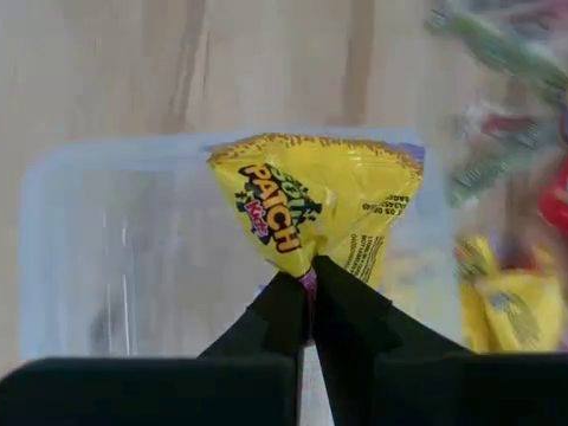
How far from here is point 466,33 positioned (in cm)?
25.4

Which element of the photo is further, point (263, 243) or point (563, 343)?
point (563, 343)

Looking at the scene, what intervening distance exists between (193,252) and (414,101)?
166 millimetres

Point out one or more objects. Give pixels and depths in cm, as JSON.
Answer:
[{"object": "yellow packet", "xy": [321, 202], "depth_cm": 9.8}]

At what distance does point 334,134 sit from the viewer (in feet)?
0.771

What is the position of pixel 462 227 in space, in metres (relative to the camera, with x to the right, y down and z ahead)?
(0.111, 0.009, 0.242)

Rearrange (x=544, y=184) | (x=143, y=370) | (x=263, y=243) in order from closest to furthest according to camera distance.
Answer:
(x=143, y=370) → (x=263, y=243) → (x=544, y=184)

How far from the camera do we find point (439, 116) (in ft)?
0.809

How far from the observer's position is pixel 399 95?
0.244 metres

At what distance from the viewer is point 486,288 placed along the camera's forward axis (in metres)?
0.210

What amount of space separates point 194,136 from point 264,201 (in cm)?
14.2

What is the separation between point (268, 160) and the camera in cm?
9.8

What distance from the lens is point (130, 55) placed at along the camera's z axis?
0.220 m

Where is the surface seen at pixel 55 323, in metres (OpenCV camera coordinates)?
(-0.123, 0.060, 0.201)

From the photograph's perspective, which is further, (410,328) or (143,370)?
(410,328)

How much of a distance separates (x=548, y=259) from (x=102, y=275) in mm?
259

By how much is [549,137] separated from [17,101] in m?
0.326

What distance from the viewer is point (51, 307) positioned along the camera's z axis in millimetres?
201
